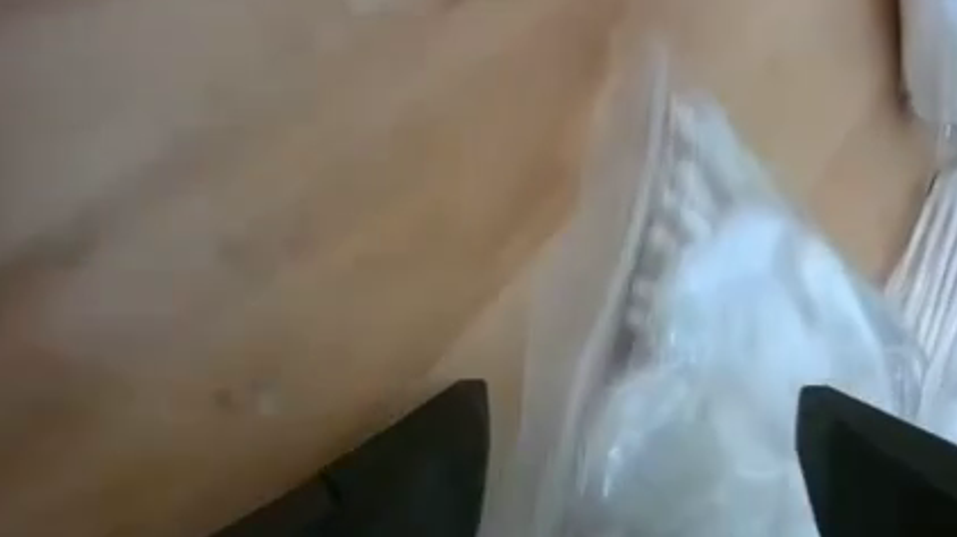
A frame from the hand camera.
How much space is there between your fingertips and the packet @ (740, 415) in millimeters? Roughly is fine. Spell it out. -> twenty-five millimetres
